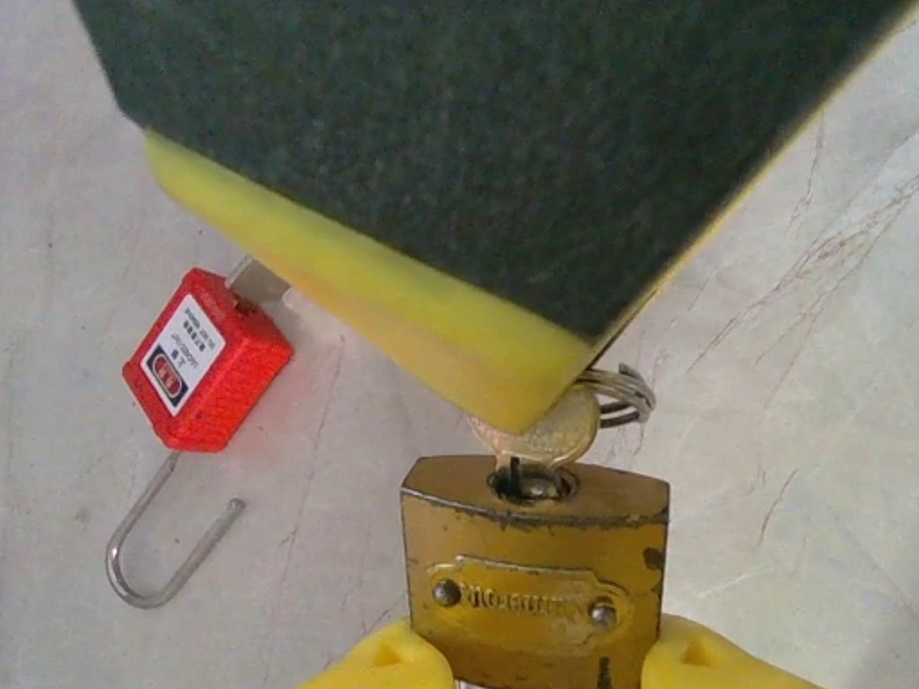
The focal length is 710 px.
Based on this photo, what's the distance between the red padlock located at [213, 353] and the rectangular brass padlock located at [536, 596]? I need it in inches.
Roughly 6.8 in

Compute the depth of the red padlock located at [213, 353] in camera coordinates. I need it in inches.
Roughly 8.4 in

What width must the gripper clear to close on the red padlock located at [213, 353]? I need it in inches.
Roughly 1.6 in

